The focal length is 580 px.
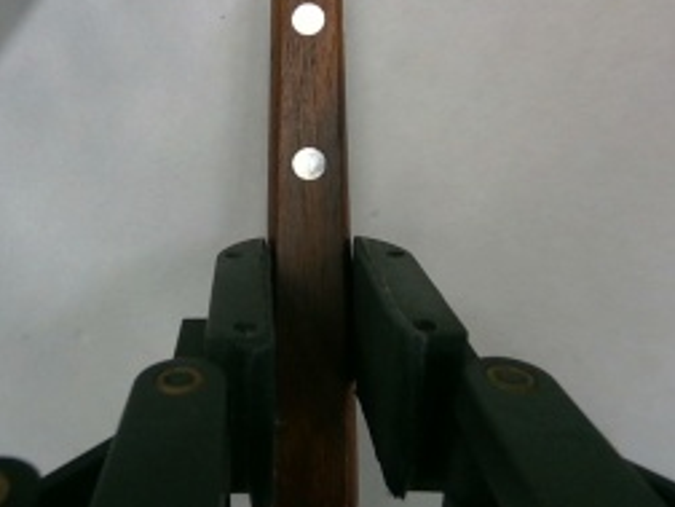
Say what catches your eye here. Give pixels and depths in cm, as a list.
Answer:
- brown wooden handle (306, 100): 9.3 cm

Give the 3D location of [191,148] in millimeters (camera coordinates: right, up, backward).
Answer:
(-30, 21, -115)

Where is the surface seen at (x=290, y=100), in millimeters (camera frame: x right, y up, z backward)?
(-8, 25, -93)

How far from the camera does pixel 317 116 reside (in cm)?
9.3

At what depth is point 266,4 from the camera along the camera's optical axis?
0.119 m

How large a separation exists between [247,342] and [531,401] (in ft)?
0.108

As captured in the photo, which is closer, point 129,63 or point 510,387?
point 510,387

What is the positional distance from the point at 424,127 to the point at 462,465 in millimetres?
72

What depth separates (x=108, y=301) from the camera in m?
0.112

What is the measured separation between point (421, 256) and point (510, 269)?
19mm

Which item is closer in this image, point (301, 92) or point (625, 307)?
point (301, 92)

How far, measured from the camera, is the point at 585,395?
5.01 inches

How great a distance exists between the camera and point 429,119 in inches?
4.86

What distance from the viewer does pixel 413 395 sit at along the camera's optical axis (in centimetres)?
7.3

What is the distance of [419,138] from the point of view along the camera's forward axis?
123 mm

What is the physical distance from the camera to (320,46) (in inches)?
3.69

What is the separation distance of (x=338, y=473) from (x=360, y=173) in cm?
6.0

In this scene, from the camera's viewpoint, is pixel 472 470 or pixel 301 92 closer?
pixel 472 470
